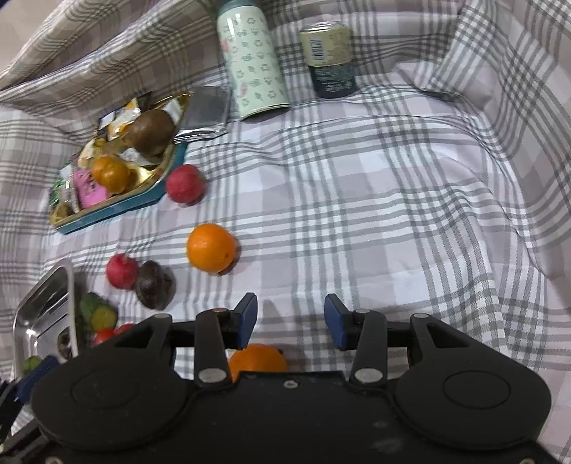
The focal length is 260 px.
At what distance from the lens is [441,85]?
0.224 m

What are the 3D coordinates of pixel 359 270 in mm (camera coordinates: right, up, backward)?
(49, -27, -190)

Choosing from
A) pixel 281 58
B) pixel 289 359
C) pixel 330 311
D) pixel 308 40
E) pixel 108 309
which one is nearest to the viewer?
pixel 330 311

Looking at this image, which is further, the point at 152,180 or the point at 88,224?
the point at 88,224

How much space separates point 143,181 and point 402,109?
29.9 centimetres

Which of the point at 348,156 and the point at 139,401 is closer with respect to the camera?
the point at 139,401

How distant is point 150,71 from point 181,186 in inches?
10.82

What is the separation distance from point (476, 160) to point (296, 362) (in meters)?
0.226

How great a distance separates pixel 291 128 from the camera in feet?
0.878

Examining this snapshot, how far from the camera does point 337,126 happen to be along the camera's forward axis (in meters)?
0.244

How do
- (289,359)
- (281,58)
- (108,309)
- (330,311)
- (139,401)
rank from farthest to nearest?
1. (281,58)
2. (108,309)
3. (289,359)
4. (330,311)
5. (139,401)

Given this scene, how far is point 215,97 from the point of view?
32.7 centimetres

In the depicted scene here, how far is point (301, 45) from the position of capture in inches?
11.42

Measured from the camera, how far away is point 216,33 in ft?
0.987

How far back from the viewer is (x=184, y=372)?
183 mm

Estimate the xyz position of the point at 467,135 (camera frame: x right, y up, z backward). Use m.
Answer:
(0.162, 0.091, -0.196)

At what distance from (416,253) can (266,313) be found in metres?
0.121

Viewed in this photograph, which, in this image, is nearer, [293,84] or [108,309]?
[108,309]

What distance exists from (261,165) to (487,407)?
25.3 cm

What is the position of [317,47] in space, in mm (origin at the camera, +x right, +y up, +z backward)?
(27, 204, -240)

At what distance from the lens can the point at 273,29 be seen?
279 millimetres

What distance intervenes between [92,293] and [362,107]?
0.357 m

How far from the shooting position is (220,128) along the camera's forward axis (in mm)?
294
